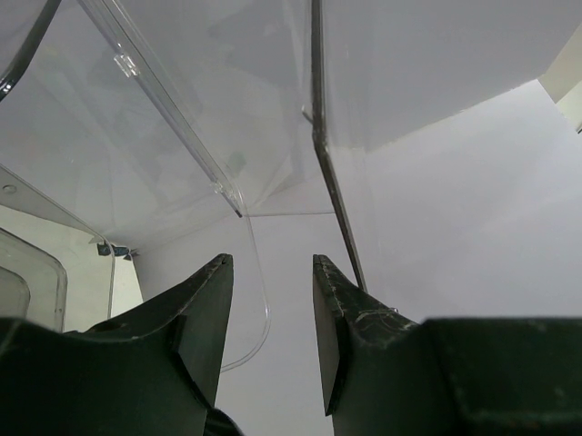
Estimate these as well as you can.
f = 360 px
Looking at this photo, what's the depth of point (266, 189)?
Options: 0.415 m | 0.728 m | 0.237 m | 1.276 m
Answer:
0.728 m
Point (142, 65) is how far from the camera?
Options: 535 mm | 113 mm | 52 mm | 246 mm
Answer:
246 mm
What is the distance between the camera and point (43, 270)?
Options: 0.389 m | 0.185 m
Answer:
0.389 m
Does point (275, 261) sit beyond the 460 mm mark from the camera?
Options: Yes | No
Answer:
Yes
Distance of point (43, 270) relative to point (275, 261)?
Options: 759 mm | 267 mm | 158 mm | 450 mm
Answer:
450 mm
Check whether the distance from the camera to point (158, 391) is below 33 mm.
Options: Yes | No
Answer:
No
